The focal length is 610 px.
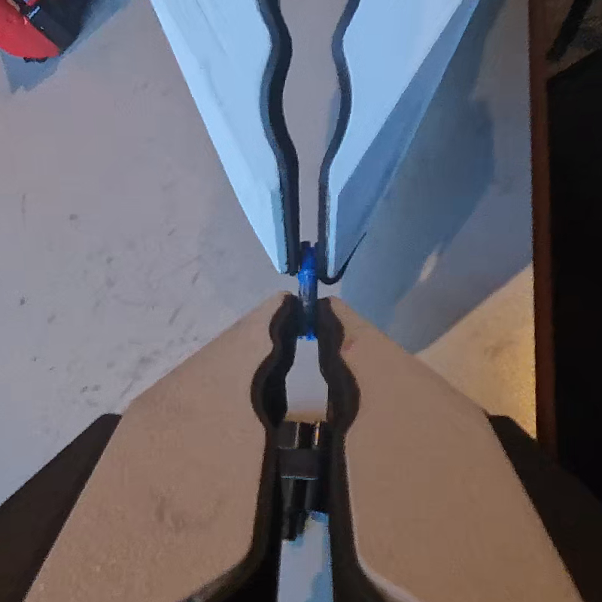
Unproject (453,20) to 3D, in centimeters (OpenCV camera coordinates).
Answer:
(2.8, -5.1, 11.8)

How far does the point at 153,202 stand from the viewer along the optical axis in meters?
0.248

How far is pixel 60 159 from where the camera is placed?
294 mm

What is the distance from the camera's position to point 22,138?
32.1cm

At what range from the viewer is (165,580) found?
6.7 cm

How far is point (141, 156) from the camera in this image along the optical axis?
264 millimetres

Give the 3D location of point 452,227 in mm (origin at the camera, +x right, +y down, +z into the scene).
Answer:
(43, -20, 176)

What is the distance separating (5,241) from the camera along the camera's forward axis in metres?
0.291

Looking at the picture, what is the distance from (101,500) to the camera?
0.257ft

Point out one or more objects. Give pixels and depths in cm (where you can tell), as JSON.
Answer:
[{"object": "blue pin", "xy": [307, 278]}, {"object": "white table", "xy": [72, 230], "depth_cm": 26.8}]

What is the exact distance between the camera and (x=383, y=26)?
0.390ft
